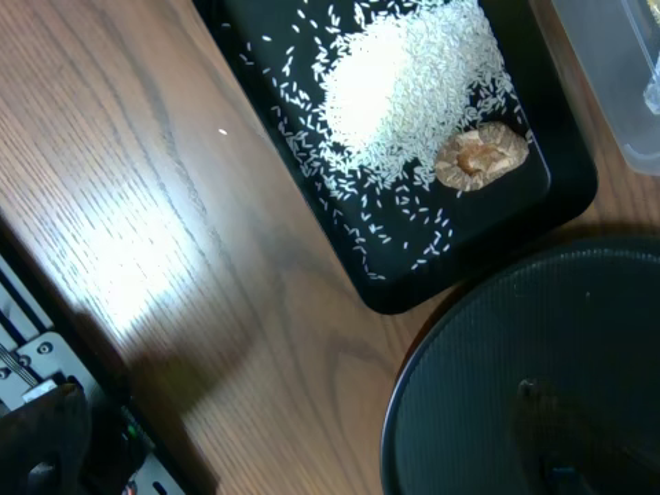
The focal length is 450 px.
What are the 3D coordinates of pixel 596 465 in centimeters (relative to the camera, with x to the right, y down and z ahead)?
(4.2, 3.4, 7.3)

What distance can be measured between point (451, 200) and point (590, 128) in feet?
0.393

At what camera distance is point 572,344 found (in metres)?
0.392

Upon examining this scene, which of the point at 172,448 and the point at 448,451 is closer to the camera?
the point at 172,448

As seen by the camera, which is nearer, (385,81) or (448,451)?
(385,81)

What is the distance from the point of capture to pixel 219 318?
1.160ft

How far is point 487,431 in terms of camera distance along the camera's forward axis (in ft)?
1.315

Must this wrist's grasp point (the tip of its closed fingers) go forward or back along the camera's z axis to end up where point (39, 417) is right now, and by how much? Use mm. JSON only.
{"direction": "back", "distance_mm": 21}

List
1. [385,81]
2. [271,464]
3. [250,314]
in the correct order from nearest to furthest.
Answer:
[385,81], [250,314], [271,464]

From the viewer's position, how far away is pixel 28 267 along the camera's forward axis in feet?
1.070

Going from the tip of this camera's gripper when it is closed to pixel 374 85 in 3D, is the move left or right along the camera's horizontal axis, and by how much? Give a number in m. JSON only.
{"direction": "right", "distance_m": 0.039}

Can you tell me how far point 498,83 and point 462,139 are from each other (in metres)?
0.051

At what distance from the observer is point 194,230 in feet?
1.103

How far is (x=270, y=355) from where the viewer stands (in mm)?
365

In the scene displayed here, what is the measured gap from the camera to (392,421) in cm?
38.6

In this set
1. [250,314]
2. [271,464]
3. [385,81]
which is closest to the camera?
[385,81]

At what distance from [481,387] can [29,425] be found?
0.377 m

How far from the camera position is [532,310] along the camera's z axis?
38.0cm

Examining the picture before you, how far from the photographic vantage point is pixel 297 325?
0.362 meters

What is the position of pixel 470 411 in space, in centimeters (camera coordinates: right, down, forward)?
(12.1, 14.2, 39.5)

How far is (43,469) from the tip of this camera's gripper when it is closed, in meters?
0.049

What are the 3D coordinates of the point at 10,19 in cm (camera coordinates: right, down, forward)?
(-22.1, -15.7, 29.1)

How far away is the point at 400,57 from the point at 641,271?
0.871ft

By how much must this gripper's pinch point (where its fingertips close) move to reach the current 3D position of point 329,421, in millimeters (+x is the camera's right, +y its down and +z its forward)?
(6, 116, 290)

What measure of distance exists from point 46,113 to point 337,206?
22.2cm

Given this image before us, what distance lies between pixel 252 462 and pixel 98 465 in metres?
0.125
